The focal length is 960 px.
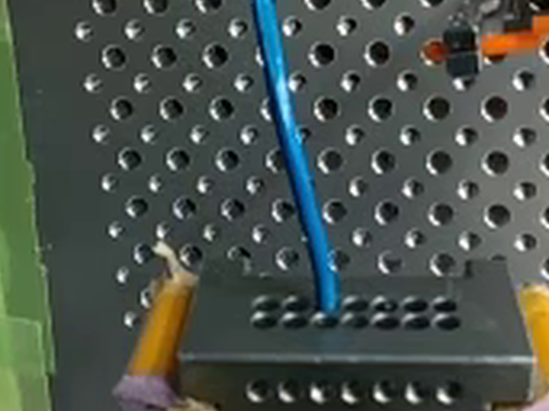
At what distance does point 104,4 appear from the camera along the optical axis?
0.358 meters

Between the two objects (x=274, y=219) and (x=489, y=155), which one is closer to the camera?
(x=489, y=155)

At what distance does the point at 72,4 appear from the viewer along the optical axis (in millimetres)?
358

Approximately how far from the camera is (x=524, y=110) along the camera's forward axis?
324 mm

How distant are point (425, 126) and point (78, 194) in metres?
0.142

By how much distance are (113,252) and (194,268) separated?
0.034 meters

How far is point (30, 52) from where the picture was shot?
370 mm

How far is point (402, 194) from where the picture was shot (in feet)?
1.143

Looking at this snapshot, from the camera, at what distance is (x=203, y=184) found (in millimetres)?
373

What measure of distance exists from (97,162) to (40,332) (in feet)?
0.283

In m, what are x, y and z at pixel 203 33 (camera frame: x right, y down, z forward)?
(-0.025, -0.062, 0.347)

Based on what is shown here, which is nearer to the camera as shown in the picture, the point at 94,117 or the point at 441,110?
the point at 441,110

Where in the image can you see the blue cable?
(271, 33)

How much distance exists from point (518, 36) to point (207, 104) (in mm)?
210

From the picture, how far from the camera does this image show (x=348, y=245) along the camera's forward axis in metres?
0.363

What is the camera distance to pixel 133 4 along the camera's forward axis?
1.150 ft

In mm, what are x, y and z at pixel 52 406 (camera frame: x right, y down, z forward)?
(-96, 87, 434)

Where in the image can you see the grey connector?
(357,338)
